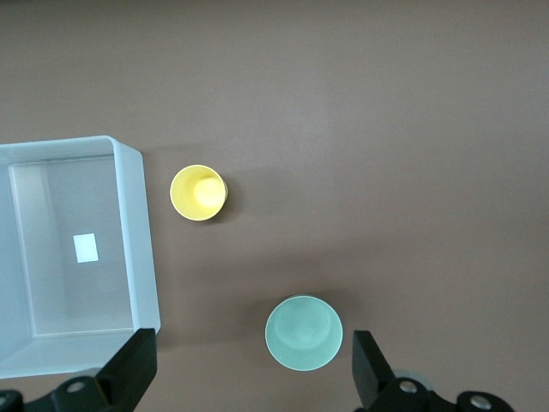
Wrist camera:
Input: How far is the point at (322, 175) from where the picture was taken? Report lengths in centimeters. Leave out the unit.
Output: 53.2
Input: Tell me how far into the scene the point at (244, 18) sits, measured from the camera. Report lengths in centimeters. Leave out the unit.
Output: 50.8
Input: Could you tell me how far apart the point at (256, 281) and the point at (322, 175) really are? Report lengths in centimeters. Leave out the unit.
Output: 20.5
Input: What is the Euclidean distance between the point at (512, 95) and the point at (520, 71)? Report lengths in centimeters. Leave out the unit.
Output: 3.7
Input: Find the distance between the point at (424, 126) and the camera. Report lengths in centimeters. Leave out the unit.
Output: 52.1
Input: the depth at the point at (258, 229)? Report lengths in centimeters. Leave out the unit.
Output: 54.4
